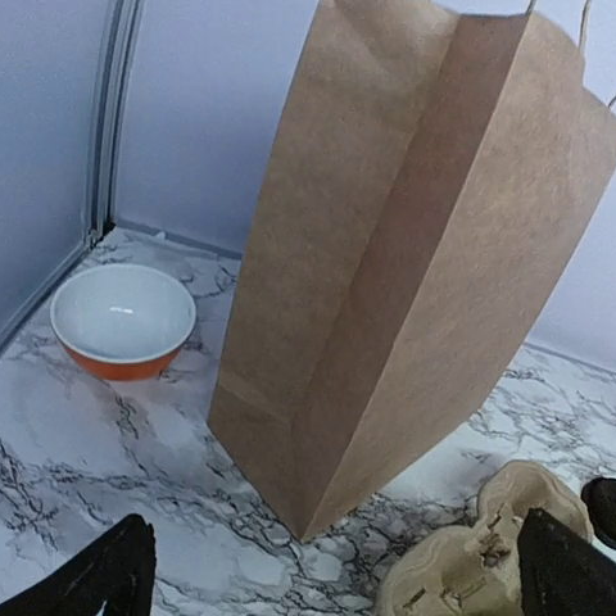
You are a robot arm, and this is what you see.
Which gripper side, right or left, should face away from the lid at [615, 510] for a sideways push, as the camera sees it? left
If the gripper pushed the lid sideways away from itself, which way would the lid slide, left or right, from the camera's view? right
